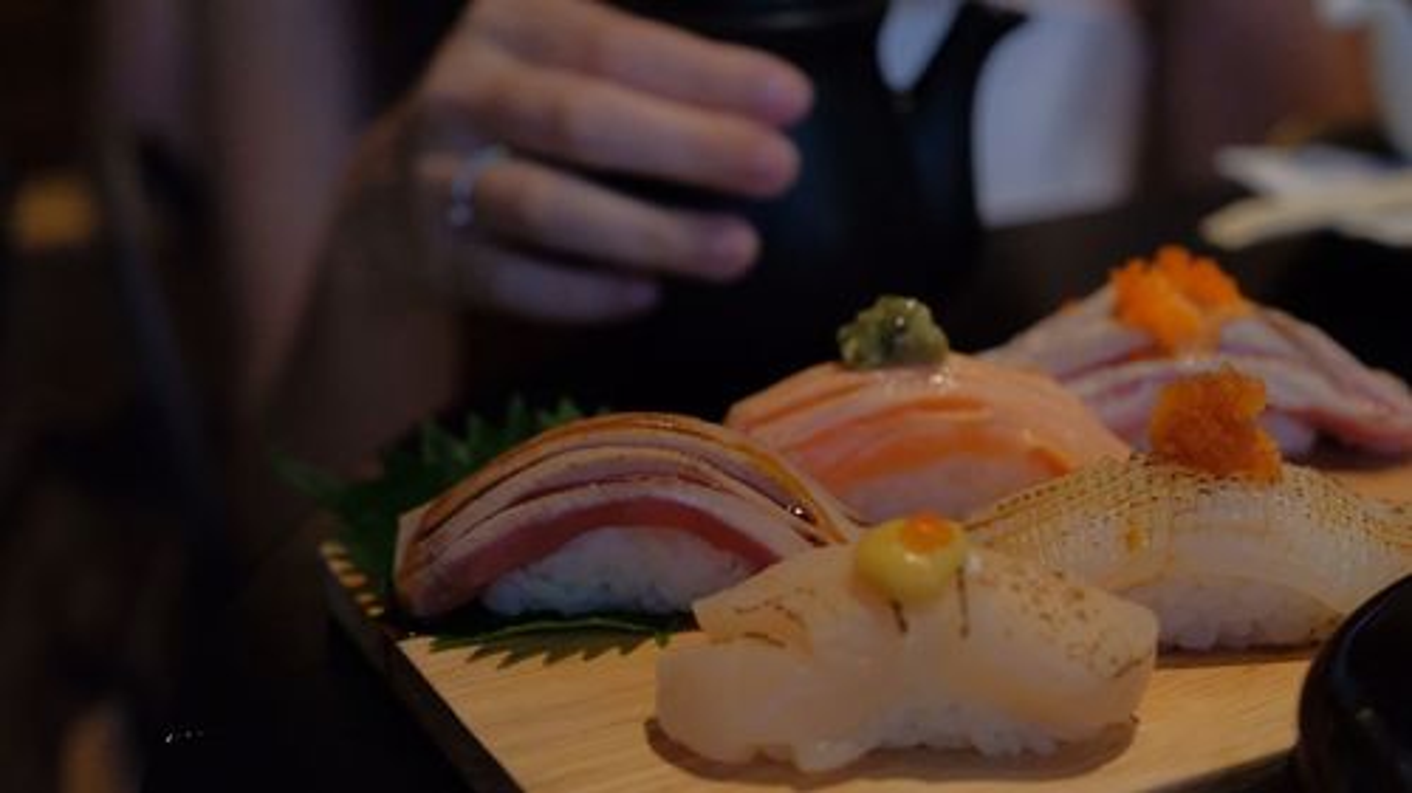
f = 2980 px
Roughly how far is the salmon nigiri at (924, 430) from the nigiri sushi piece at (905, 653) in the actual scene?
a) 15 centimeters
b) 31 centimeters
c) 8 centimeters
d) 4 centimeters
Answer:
c
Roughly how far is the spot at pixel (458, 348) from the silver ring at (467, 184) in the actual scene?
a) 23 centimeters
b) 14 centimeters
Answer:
b
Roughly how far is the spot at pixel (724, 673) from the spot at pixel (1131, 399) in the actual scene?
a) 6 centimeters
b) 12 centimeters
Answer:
b
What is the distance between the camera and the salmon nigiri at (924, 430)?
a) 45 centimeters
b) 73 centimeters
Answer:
a
